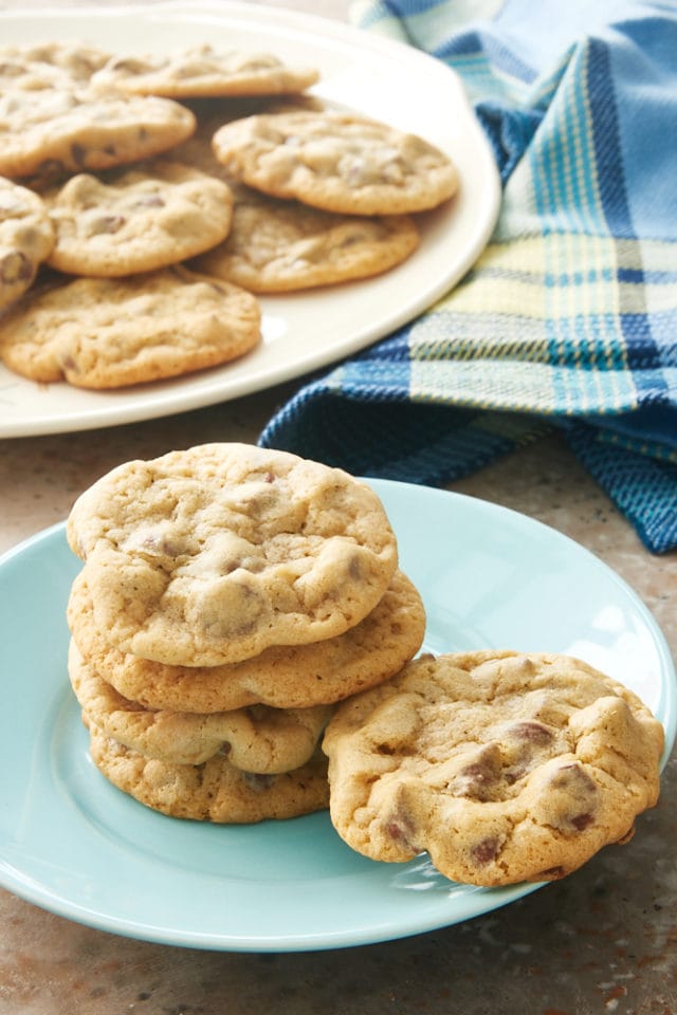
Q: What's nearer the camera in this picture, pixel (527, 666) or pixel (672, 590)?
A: Pixel (527, 666).
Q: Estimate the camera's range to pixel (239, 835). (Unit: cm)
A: 45.0 cm.
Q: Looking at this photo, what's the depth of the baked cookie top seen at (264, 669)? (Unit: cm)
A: 44.1 cm.
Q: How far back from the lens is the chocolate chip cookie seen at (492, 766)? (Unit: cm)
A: 42.3 cm.
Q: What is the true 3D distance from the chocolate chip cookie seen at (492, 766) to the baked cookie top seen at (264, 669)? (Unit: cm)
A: 5.8 cm.
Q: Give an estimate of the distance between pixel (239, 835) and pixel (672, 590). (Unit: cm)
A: 18.0 cm.
